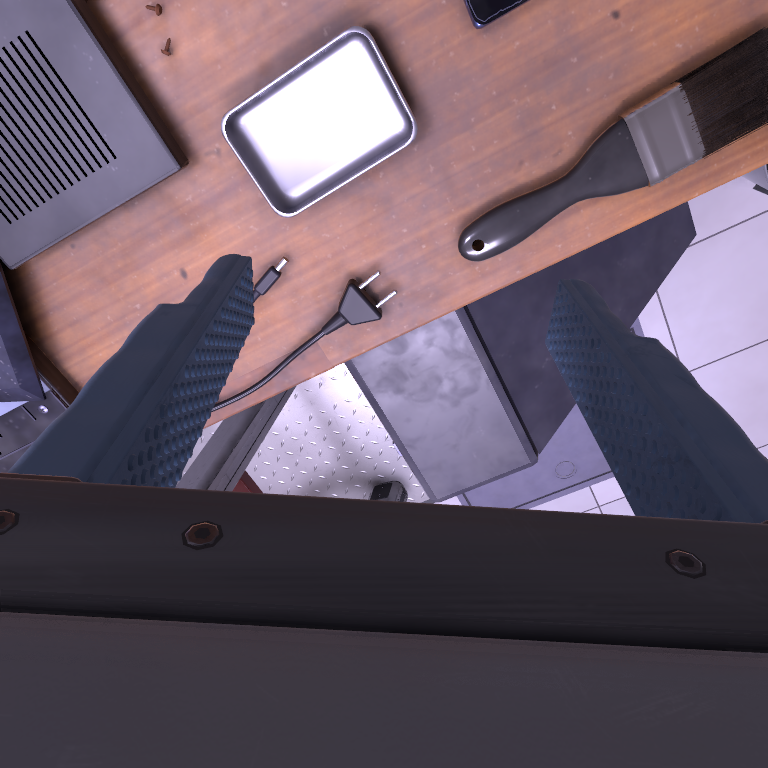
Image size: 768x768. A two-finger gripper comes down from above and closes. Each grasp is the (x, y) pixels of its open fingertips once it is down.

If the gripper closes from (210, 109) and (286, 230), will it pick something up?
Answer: No

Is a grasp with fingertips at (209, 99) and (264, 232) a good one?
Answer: No

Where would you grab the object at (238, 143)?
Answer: [[281, 57], [357, 186]]

